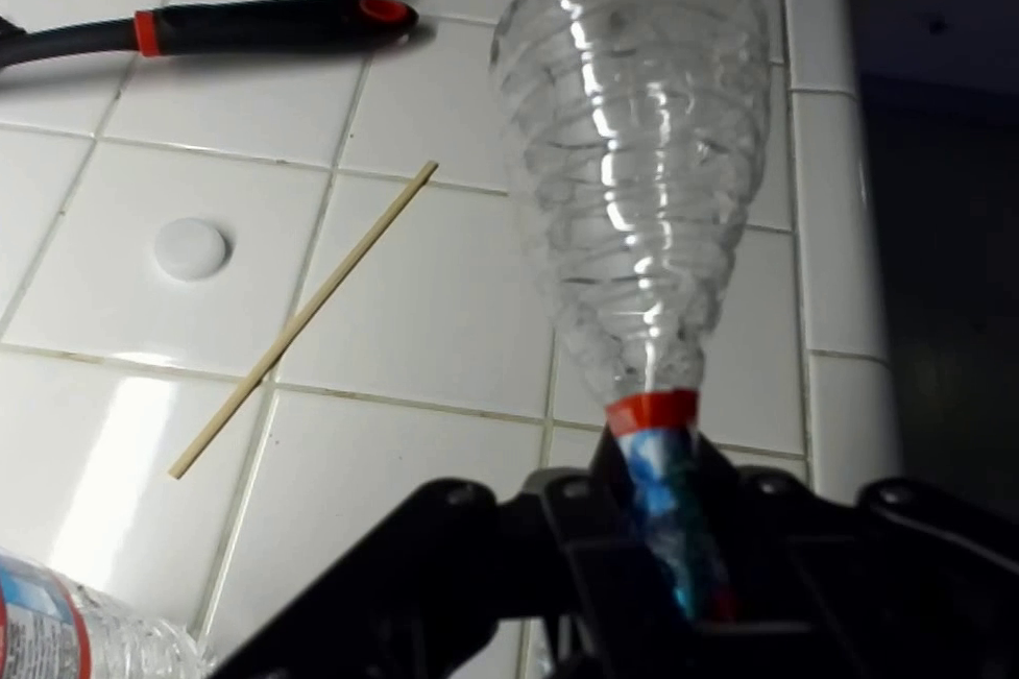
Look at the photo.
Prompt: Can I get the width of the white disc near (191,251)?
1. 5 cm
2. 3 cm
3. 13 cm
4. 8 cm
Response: 2

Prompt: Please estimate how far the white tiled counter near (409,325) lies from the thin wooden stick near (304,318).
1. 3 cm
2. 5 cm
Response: 2

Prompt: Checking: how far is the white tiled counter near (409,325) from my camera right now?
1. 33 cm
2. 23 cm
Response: 1

